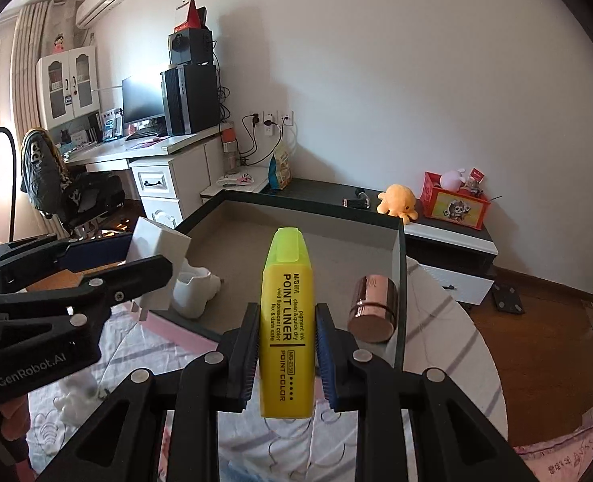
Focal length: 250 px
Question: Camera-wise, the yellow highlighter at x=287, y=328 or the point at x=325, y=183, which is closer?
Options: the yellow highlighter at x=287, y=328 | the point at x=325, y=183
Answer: the yellow highlighter at x=287, y=328

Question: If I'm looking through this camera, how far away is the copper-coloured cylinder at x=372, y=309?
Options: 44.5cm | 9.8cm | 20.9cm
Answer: 20.9cm

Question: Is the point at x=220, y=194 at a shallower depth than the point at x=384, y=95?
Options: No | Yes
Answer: Yes

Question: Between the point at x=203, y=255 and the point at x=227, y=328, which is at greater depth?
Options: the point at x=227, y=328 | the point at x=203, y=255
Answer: the point at x=203, y=255

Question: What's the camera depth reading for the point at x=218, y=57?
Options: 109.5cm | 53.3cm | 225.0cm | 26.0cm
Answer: 109.5cm

